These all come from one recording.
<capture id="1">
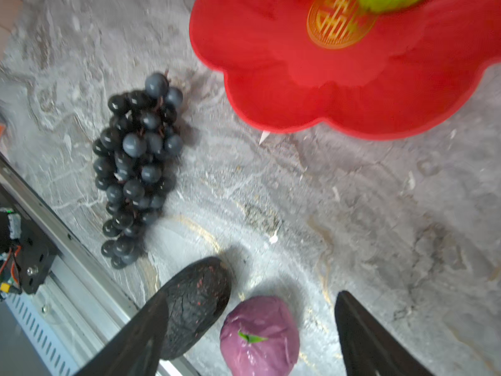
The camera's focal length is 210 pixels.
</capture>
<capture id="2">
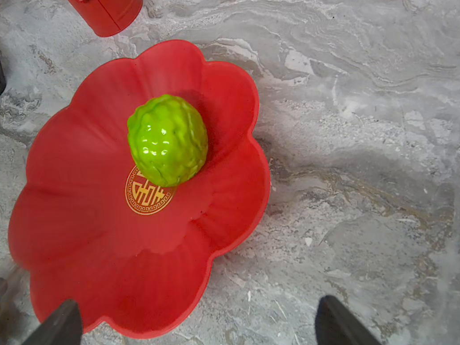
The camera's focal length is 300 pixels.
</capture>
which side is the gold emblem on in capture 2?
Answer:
left
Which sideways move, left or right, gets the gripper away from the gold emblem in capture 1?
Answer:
left
